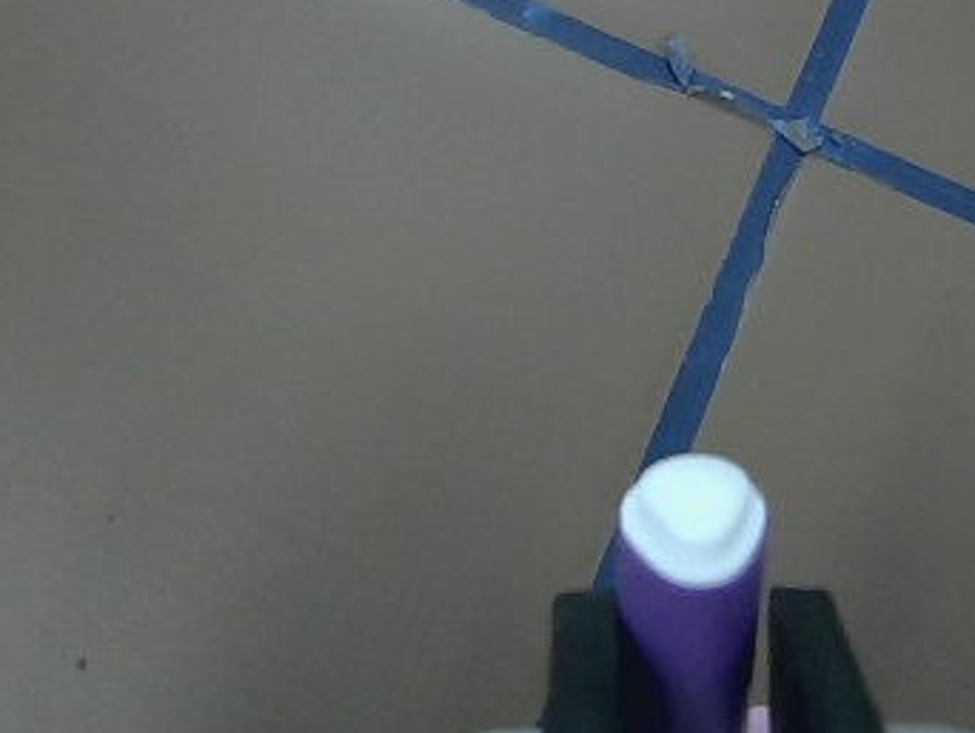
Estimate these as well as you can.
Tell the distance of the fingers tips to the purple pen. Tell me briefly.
The purple pen sits 1.1 inches from the gripper's fingertips.

